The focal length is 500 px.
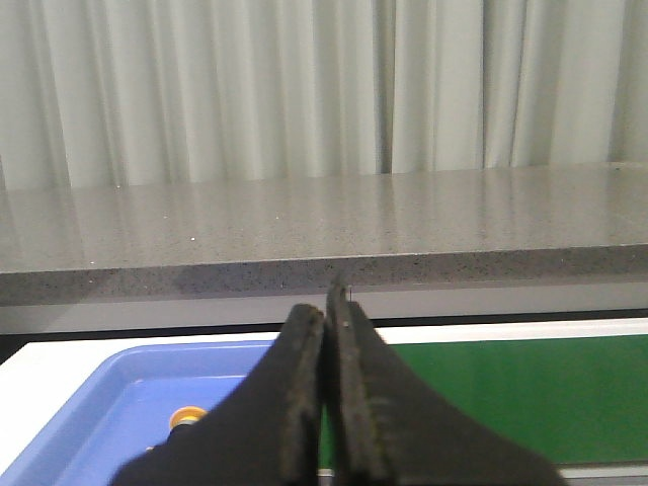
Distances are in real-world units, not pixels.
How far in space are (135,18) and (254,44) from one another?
28.3cm

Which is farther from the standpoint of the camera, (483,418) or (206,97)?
(206,97)

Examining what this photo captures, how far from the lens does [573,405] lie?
35.3 centimetres

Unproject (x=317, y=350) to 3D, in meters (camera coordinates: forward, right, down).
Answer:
(0.100, -0.001, 0.026)

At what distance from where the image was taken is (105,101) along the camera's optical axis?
3.959 feet

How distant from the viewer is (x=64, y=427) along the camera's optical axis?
0.427m

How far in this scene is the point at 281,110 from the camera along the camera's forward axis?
1.213m

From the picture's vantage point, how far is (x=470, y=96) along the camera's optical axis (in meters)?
1.153

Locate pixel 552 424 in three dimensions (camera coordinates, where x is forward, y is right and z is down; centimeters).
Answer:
(33.4, 15.2, 13.6)

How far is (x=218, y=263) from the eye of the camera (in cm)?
61.1

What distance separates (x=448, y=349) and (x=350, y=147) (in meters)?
0.842

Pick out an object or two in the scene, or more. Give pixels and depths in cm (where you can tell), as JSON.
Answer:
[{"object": "button", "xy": [187, 415]}, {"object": "blue tray", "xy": [133, 406], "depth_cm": 48.9}]

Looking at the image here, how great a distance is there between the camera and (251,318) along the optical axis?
63.6 centimetres

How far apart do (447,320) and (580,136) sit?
791 mm

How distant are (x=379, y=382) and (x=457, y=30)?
116.4 cm

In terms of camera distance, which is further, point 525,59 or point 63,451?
point 525,59

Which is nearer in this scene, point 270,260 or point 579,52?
point 270,260

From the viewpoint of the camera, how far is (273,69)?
1176mm
